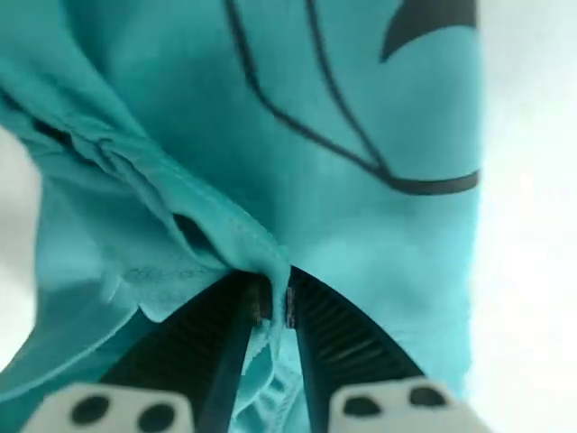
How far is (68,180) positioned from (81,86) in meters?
0.031

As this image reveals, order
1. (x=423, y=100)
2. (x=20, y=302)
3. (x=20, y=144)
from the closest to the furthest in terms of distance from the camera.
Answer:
(x=423, y=100) < (x=20, y=144) < (x=20, y=302)

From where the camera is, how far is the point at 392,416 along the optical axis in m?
0.070

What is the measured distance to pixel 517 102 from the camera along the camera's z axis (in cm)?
10.8

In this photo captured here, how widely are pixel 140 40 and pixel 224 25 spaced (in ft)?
0.077

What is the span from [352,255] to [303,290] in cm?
2.2

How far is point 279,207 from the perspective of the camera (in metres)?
0.124

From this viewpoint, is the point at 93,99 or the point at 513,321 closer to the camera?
the point at 93,99

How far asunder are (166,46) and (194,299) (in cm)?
6.8

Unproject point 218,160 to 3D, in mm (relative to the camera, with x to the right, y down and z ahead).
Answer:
(-24, -17, 122)

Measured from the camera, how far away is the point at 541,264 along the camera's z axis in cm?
12.9

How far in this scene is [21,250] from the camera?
15.2cm

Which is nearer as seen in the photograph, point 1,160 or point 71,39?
point 71,39

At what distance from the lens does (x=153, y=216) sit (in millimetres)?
130

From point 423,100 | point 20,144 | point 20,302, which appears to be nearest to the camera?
point 423,100

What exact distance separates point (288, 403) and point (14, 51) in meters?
0.143

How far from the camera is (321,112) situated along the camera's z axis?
11.0cm

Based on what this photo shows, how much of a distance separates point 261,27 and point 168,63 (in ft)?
0.091

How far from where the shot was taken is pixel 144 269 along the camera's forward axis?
0.140 m

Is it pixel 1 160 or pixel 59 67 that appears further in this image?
pixel 1 160

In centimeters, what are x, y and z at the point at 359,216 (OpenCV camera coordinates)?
(1.9, 0.0, 12.3)

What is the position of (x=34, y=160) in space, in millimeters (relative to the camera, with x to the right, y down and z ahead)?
(-81, -18, 126)

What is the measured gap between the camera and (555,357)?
146mm
